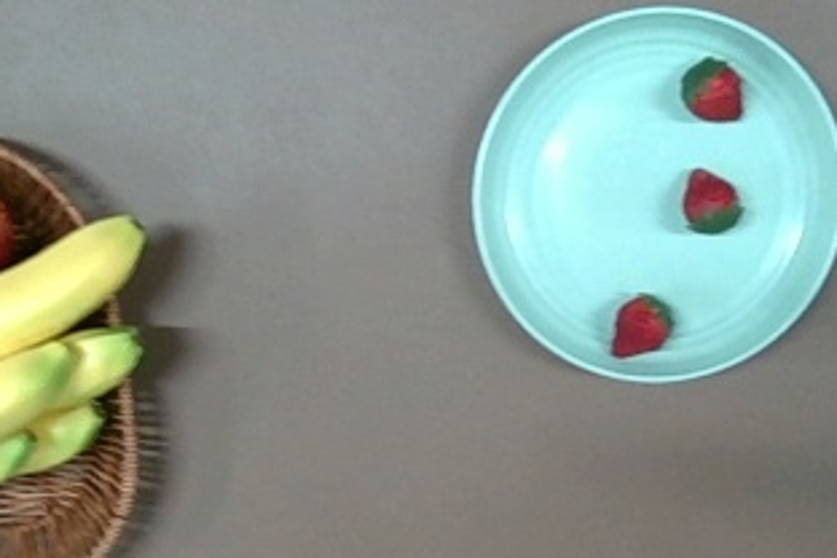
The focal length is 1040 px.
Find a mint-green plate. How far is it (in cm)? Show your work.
Location: (591, 143)
Opposite edges: (602, 21), (718, 369)
Span in the image = √((718 - 602)² + (369 - 21)²) = 367 px
Actual span ≈ 19.7 cm
Depth = focal length × actual span / span in the image = 1040 × 19.7 / 367 = 55.8 cm
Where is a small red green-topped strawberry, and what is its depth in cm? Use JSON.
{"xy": [712, 89], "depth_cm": 53.6}
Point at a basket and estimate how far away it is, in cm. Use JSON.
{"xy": [14, 545], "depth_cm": 62.9}
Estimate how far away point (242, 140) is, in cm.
58.4
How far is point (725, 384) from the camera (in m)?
0.60
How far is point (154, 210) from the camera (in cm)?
59.5
